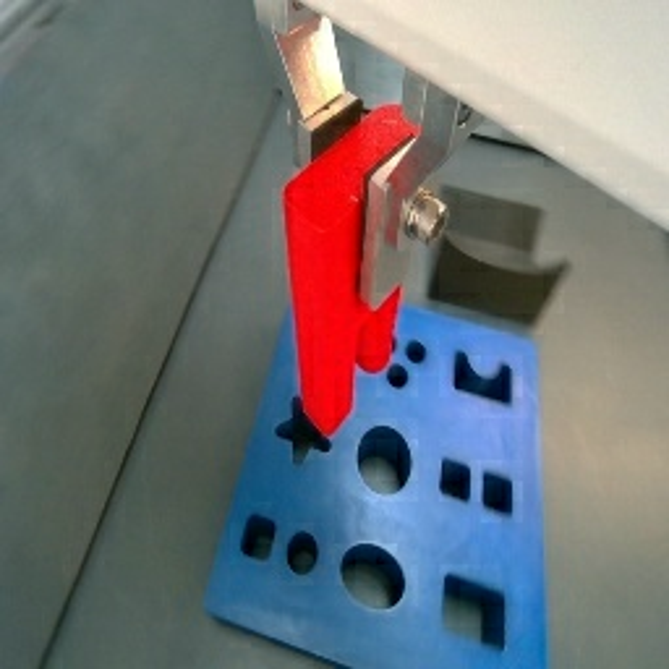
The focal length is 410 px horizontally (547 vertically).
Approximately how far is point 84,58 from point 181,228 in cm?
14.2

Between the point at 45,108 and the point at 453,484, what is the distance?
423 millimetres

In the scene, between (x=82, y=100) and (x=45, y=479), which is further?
(x=82, y=100)

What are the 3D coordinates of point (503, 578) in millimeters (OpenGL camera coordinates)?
(124, -128, -286)

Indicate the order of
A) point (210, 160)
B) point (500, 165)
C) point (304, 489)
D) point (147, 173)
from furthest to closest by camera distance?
1. point (500, 165)
2. point (210, 160)
3. point (147, 173)
4. point (304, 489)

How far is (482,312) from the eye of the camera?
1.464 feet

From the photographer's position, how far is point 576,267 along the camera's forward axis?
47.5 centimetres

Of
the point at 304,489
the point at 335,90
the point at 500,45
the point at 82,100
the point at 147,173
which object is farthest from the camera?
the point at 147,173

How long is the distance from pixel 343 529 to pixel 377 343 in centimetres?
15.3

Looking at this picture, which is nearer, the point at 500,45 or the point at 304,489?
the point at 500,45

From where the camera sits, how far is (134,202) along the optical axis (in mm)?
398

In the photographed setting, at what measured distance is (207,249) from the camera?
0.465 metres

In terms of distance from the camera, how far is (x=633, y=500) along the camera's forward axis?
36.1 centimetres

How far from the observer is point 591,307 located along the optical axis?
17.78 inches

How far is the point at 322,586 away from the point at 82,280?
0.276 meters

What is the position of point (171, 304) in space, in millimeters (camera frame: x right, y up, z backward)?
(-159, 25, -418)

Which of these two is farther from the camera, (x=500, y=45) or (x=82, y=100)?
(x=82, y=100)

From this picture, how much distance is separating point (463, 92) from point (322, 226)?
0.160 feet

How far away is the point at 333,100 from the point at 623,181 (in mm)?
88

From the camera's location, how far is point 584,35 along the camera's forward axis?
0.059 metres

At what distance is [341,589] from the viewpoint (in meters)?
0.282

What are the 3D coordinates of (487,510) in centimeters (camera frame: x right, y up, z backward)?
(12.1, -9.8, -30.6)

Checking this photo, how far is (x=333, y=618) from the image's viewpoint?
0.899ft
